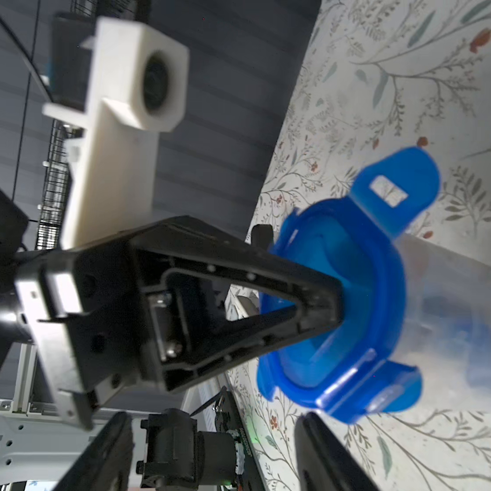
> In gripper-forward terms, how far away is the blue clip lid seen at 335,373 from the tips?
Around 1.6 cm forward.
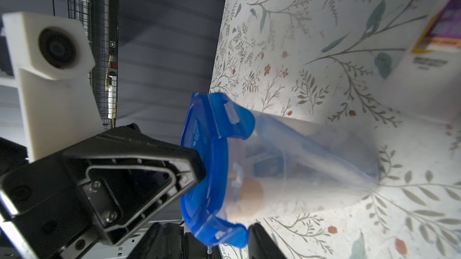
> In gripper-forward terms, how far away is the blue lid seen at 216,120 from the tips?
Around 2.1 cm forward.
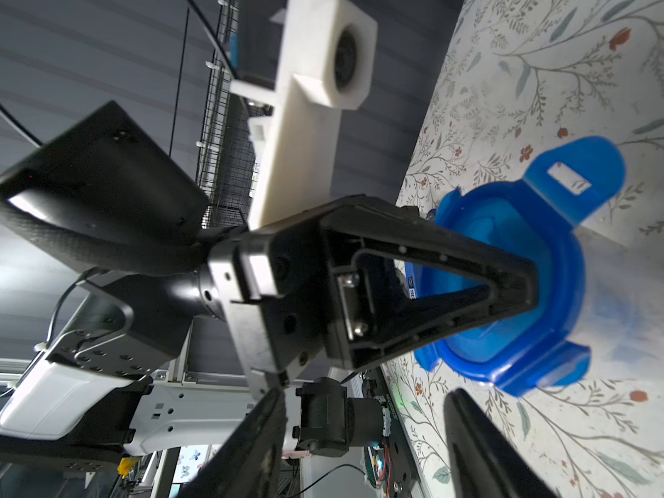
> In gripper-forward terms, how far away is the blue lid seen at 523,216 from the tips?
Around 4.4 cm forward.
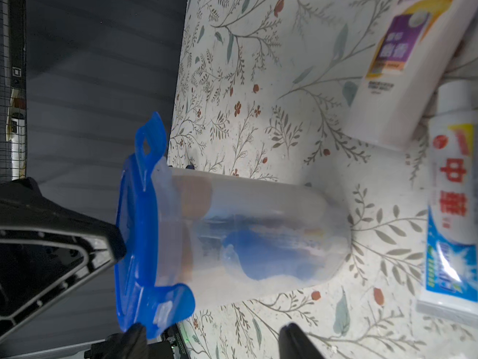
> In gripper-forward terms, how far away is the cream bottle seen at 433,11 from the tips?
Around 7.7 cm forward.
